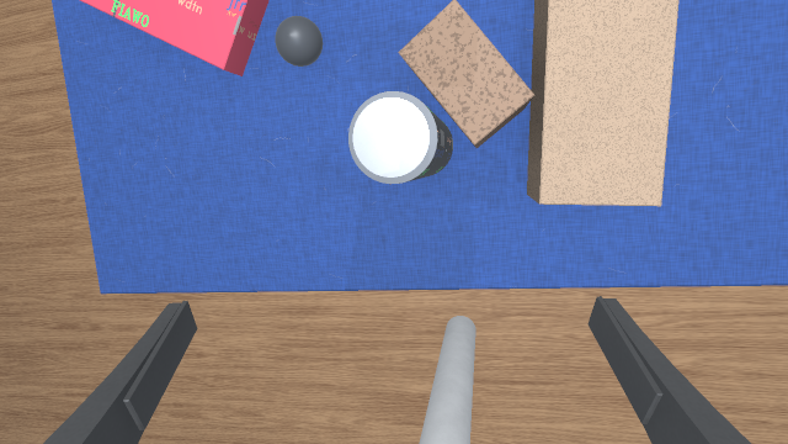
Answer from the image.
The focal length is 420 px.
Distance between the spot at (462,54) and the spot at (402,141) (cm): 8.5
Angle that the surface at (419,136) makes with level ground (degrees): 0
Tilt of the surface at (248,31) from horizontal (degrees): 90
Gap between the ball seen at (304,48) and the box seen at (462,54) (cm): 8.2
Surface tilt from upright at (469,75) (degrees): 90
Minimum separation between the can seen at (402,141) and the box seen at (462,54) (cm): 0.7
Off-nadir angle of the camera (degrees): 14
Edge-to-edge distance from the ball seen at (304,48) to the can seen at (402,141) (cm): 9.1
